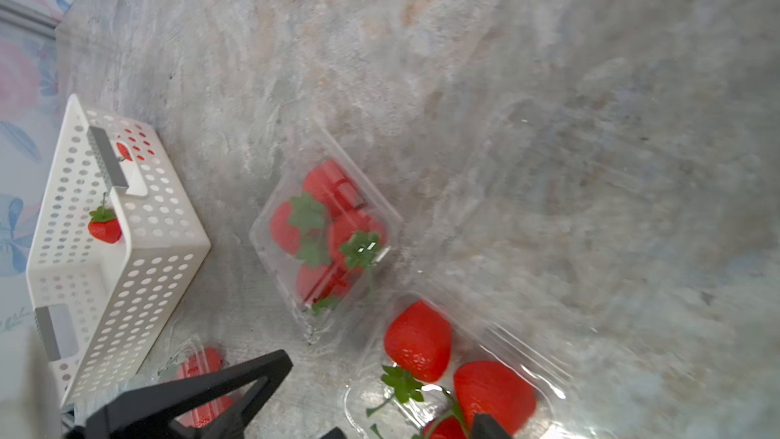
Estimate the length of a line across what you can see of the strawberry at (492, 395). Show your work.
Real size ~ 4.2 cm
Edges: (455, 388), (536, 404)
Size in the image = sqrt((536 - 455)**2 + (404 - 388)**2) = 83 px
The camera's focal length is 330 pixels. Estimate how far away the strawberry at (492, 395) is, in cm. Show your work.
Depth = focal length * real size / size in the image = 330 * 4.2 / 83 = 16.7 cm
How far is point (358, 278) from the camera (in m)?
0.224
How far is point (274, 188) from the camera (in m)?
0.303
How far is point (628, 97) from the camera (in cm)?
16.2
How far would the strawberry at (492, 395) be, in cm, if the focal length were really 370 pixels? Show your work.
Depth = focal length * real size / size in the image = 370 * 4.2 / 83 = 18.7 cm
